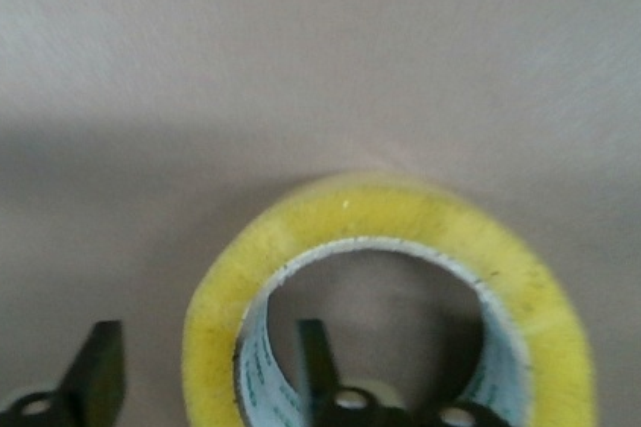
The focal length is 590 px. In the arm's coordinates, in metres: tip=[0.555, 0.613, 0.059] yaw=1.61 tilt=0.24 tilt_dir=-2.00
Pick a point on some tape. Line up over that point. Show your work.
Tape: at (214, 351)
Where the gripper would land: (218, 334)
Gap right in the picture ≈ -0.001 m
Gap up in the picture ≈ -0.005 m
Picture right, in the arm's axes = (cos(yaw), sin(yaw)) = (cos(1.61), sin(1.61)) = (-0.039, 0.999)
Picture up, in the arm's axes = (-sin(yaw), cos(yaw)) = (-0.999, -0.039)
Move = gap right · picture right + gap up · picture up = -0.001 · (-0.039, 0.999) + (-0.005) · (-0.999, -0.039) = (0.005, -0.001) m
Goal = tip + move = (0.555, 0.613) + (0.005, -0.001) = (0.560, 0.612) m
Distance to move = √(0.005² + (-0.001)²) = 0.005 m
Lined up before moving (within 0.02 m)? 0.005 < 0.02, so yes
